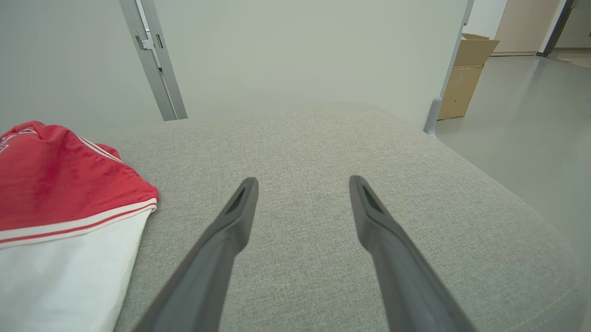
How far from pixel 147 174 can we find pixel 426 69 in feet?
3.180

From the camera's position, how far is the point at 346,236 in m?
0.220

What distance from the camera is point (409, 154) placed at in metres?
0.338

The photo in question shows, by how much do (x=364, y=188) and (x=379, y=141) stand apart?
0.297m

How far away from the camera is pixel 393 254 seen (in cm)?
7.2

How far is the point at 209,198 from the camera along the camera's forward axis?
10.12 inches

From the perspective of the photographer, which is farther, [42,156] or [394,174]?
[394,174]

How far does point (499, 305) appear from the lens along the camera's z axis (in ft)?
0.565

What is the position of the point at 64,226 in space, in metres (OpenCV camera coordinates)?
(-0.218, 0.057, 0.206)

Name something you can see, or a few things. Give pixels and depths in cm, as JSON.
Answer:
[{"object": "garment", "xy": [54, 194], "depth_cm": 21.0}, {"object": "cardboard box", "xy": [467, 74], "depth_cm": 132.9}]

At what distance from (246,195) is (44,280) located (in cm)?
23.2

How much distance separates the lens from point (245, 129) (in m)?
0.397

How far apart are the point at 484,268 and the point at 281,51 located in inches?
28.21

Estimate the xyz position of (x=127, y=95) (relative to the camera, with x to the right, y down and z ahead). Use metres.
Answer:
(-0.508, -0.214, 0.679)

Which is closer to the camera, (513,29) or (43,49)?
(43,49)

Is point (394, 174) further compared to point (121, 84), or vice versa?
point (121, 84)

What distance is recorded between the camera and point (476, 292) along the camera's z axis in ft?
0.594

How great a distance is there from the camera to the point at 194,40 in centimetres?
64.4
